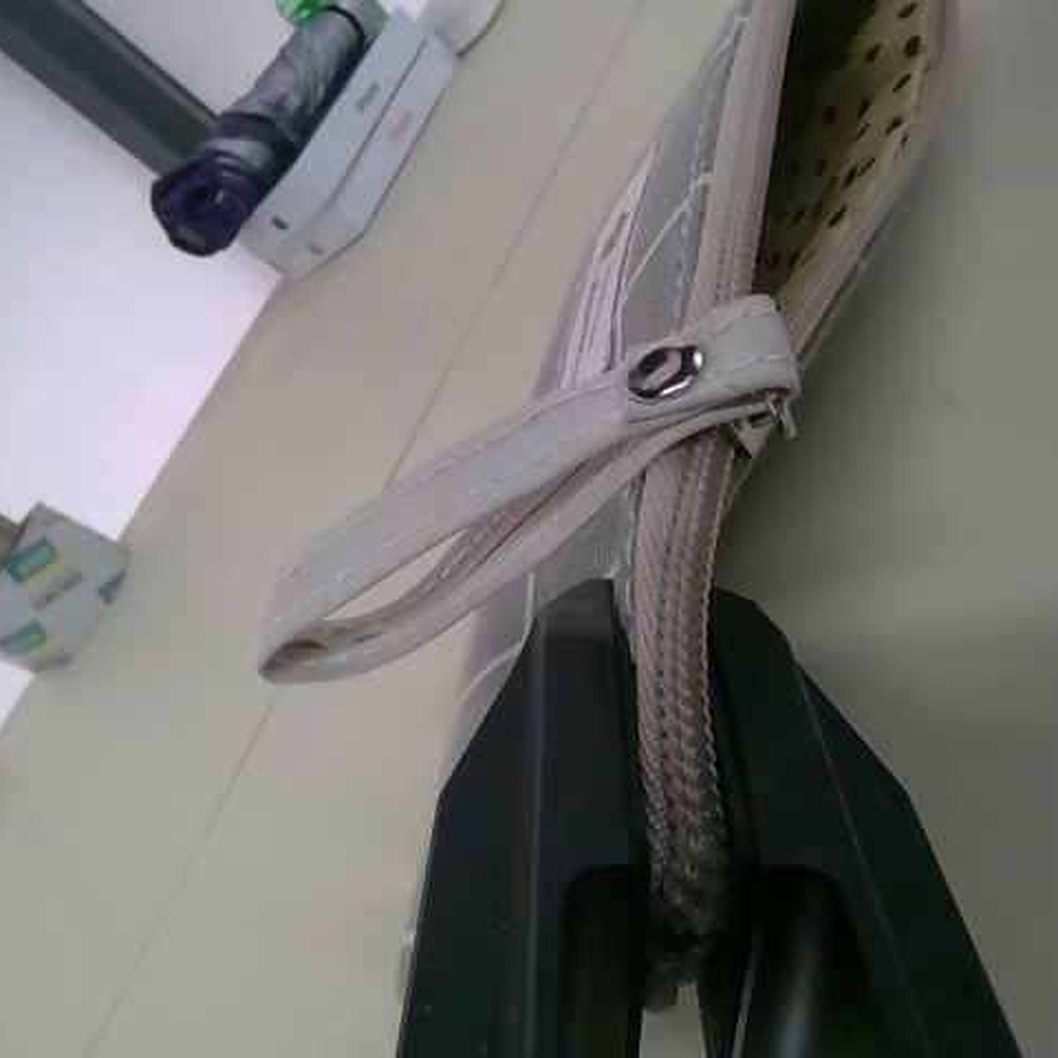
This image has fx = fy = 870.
The distance from the camera to the white strap at pixel (530, 479) comes out to 85 mm.
Measured across, the white strap at pixel (530, 479) comes to 14 mm.
